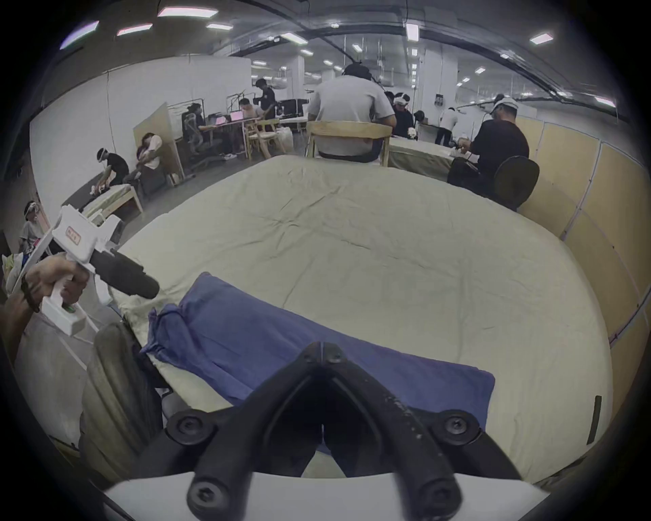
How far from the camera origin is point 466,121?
148.32 inches

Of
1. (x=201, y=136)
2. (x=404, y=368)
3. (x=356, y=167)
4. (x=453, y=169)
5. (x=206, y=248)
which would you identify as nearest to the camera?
(x=404, y=368)

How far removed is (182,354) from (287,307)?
0.196 meters

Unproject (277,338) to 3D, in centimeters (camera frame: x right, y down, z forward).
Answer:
(-7.0, 11.3, 26.1)

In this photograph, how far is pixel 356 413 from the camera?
6.0cm

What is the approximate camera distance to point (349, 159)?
105.5 centimetres

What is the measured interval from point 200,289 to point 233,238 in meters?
0.192

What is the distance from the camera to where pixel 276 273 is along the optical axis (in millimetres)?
375

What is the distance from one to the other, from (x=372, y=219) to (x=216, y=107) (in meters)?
4.974

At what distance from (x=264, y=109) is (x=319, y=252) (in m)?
4.401

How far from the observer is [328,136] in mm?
962

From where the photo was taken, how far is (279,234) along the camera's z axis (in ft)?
1.533

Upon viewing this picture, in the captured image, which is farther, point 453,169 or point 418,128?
point 418,128

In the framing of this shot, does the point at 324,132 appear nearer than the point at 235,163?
Yes

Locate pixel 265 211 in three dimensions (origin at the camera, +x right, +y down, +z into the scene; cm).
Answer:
(-18.2, -14.8, 55.0)

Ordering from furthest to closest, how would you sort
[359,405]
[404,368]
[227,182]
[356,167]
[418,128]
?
1. [418,128]
2. [356,167]
3. [227,182]
4. [404,368]
5. [359,405]

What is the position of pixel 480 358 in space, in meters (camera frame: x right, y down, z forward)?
(0.264, 0.165, 0.229)

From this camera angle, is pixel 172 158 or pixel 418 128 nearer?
pixel 172 158

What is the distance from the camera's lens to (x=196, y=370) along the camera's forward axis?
213mm

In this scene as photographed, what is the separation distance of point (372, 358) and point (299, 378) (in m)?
0.216

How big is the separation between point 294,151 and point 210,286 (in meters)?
3.703

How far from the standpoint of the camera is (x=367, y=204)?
581 millimetres

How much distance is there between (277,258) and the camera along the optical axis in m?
0.406
